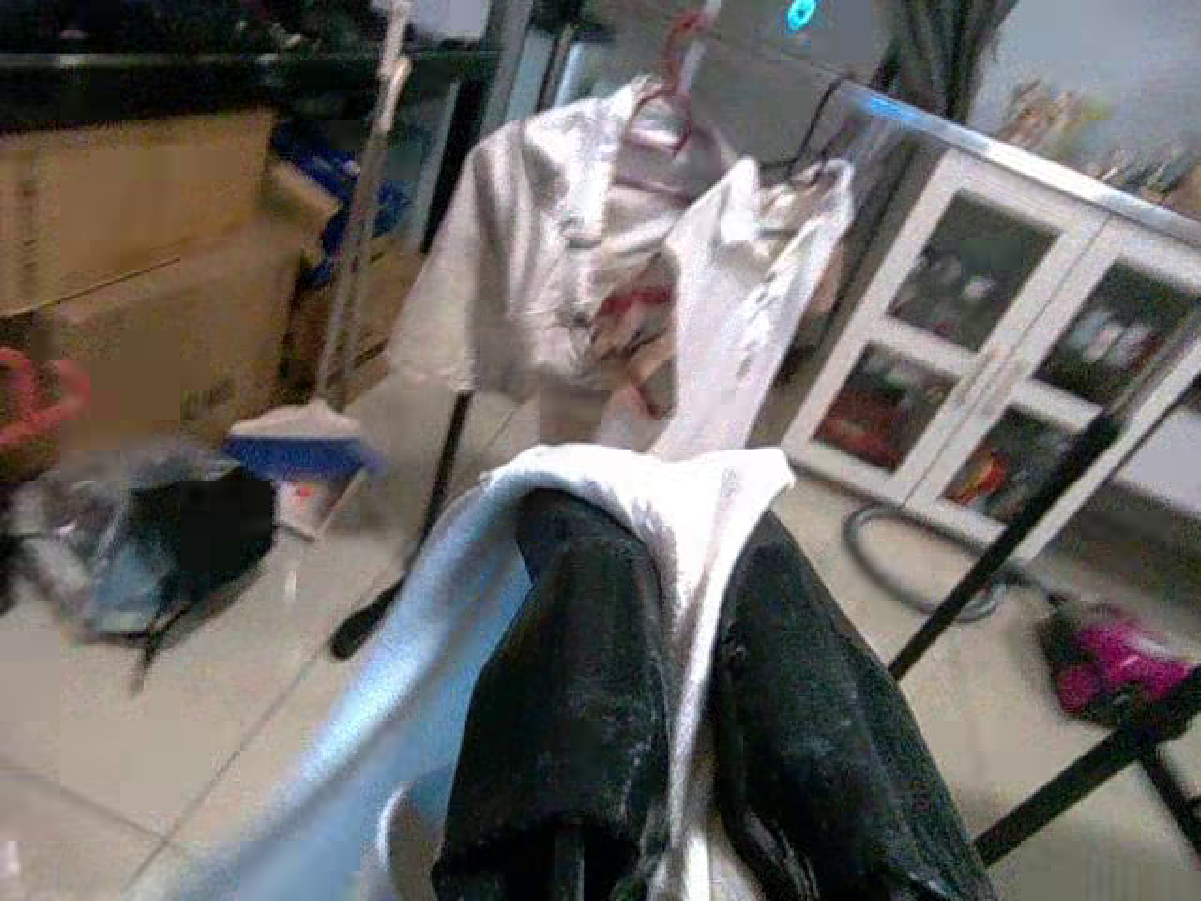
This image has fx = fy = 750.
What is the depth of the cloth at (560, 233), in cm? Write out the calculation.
Real size ~ 39.3 cm
Endpoints: (476, 389), (645, 77)
Apparent size = sqrt((645 - 476)**2 + (389 - 77)**2) = 355 px
Distance = focal length * real size / apparent size = 750 * 39.3 / 355 = 83.0 cm
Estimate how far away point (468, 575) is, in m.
0.11
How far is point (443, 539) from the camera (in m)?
0.10
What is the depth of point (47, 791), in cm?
81.6
